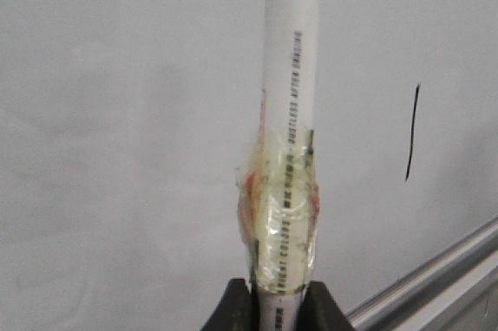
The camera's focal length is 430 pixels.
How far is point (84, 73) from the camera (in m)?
0.133
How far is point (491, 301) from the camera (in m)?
0.447
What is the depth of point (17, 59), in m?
0.121
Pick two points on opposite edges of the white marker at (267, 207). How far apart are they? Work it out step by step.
Actual span: about 2.2 cm
Opposite edges: (238, 207), (318, 207)
Span in the image = 318 - 238 = 80 px
